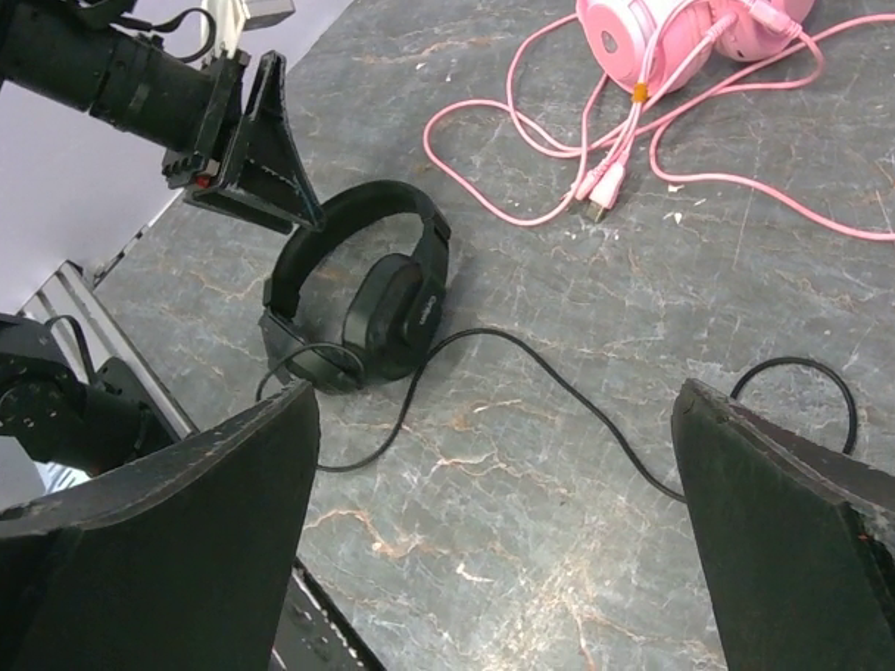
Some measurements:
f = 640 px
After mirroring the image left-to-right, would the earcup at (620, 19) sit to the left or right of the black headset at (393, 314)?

left

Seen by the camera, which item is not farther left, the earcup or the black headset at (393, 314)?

the earcup

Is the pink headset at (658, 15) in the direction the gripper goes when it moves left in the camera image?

no

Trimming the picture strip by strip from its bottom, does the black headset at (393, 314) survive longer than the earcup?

no

